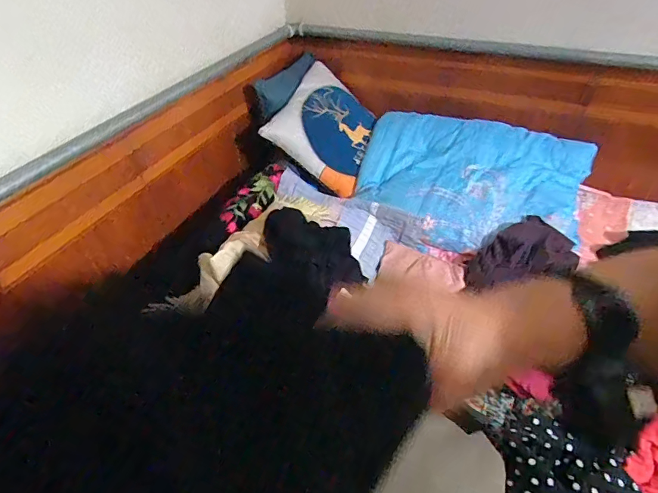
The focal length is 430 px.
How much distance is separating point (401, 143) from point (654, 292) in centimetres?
103.3

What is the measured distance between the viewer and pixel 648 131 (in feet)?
4.01

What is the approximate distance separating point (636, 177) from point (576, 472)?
1.14m

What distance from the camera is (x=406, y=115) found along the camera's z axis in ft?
4.47

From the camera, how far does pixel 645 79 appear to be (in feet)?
3.48

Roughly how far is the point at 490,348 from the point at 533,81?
3.936ft

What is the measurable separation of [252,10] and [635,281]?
4.621 ft

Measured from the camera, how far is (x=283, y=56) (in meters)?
1.36

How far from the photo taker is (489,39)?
1.21 metres

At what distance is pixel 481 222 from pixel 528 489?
2.148ft

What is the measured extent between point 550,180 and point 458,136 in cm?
27.6

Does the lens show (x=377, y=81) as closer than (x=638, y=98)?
No

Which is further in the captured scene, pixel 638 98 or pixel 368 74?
pixel 368 74

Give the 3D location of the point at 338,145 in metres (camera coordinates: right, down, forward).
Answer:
(0.028, -0.306, 1.310)

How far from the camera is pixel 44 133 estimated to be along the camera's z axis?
3.646 feet

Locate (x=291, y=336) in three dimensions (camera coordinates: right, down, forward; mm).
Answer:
(-85, 202, 974)

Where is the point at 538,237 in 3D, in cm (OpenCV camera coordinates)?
(52.0, -2.1, 107.2)

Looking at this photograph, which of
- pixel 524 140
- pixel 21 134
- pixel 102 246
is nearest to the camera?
pixel 102 246

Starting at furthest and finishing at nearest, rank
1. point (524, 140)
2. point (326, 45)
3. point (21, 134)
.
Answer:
point (326, 45), point (524, 140), point (21, 134)

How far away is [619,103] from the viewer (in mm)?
1157

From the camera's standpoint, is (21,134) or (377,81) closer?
(21,134)

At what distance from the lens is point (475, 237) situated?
1.13m

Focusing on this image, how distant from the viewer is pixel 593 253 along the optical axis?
1.19 metres
